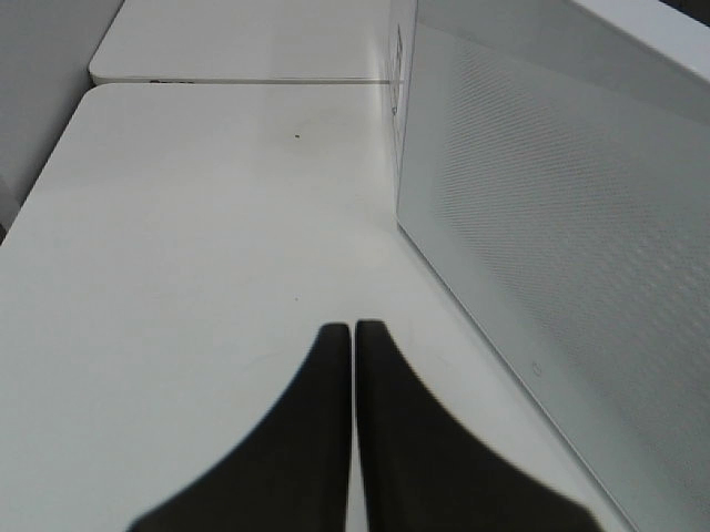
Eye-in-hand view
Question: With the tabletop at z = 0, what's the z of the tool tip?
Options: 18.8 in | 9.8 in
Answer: 9.8 in

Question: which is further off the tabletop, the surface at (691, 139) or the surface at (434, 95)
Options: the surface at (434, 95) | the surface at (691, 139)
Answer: the surface at (691, 139)

